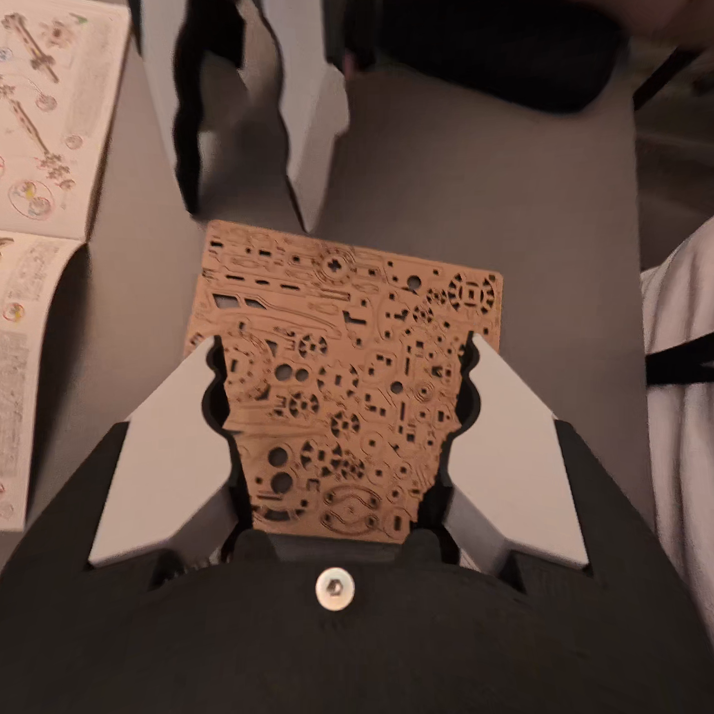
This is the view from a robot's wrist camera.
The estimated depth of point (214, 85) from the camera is 17.0 cm.
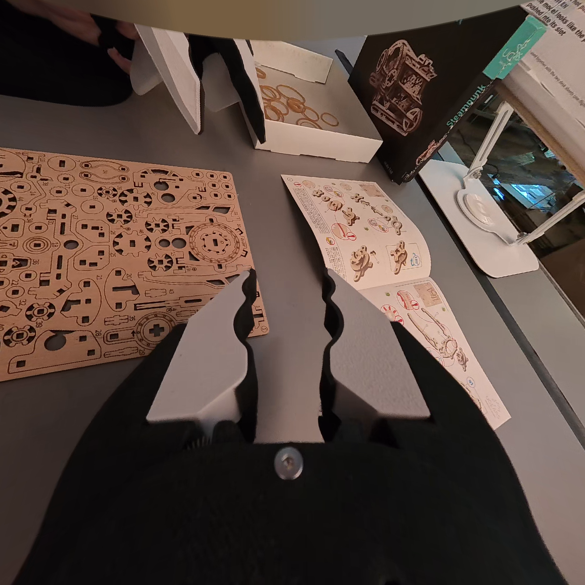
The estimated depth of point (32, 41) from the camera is 20.2 cm.
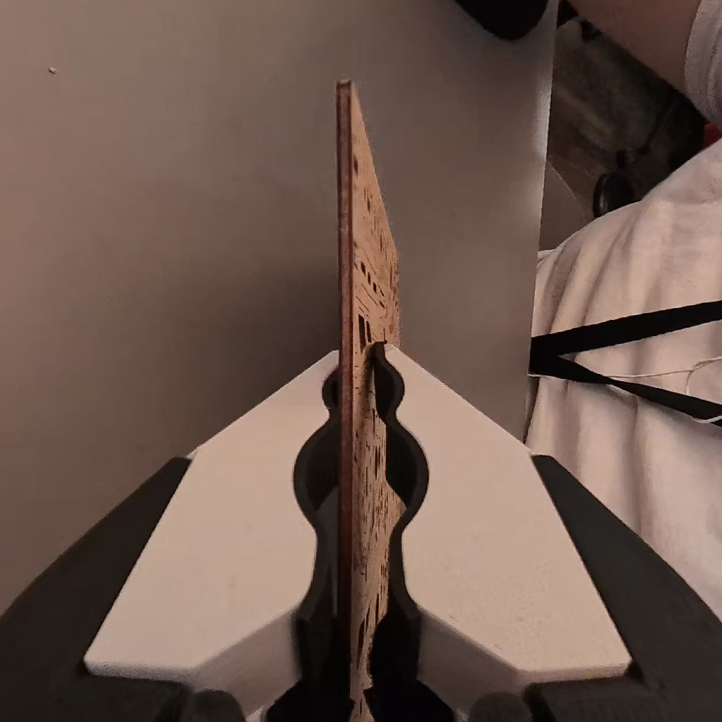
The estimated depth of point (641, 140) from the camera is 200.8 cm.
